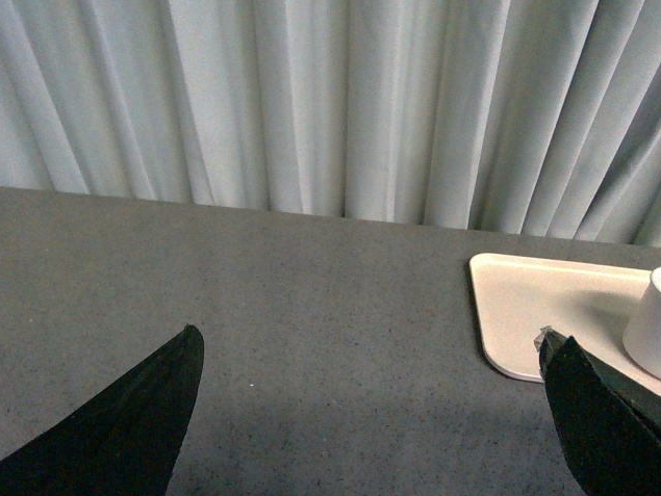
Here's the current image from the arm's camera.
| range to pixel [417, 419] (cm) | 35.4 |
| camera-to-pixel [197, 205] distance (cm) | 73.9 |
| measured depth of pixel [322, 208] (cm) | 71.9 |
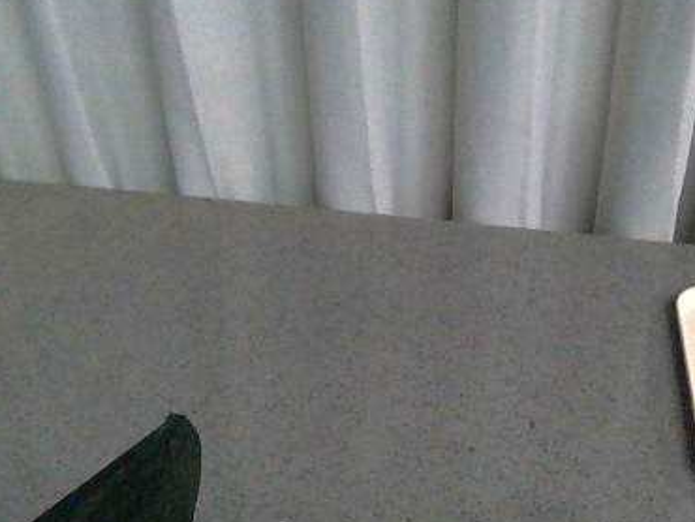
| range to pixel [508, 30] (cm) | 57.9 |
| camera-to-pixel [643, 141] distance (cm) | 59.9 |
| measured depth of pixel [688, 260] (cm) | 61.8 |
